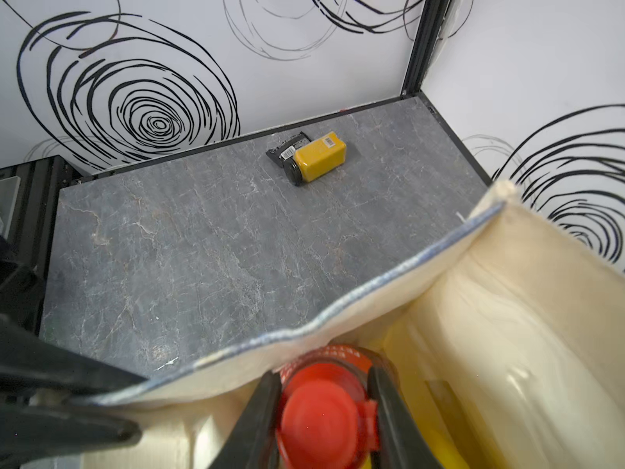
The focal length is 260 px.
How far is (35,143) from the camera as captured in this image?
472 millimetres

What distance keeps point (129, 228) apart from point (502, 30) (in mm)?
663

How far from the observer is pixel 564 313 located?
8.8cm

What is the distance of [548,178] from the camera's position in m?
0.391

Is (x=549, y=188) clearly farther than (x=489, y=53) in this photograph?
No

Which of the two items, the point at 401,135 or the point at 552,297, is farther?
the point at 401,135

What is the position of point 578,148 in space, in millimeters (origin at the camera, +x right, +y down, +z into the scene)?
(367, -110, 345)

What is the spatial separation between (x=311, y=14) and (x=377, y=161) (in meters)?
0.253

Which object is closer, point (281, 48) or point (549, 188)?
point (549, 188)

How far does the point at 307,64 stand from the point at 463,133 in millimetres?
334

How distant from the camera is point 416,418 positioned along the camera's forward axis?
163 mm

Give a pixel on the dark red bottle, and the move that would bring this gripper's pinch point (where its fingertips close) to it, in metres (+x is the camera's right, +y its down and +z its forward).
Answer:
(320,422), offset (-0.002, -0.005, -0.027)

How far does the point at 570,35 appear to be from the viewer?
324 millimetres

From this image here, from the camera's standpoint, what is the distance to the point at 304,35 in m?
0.461

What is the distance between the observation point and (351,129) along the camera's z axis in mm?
513

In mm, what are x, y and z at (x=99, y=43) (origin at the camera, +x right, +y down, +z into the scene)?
(-309, -259, 391)

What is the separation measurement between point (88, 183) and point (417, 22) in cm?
66.8

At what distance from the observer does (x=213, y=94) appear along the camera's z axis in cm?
49.6
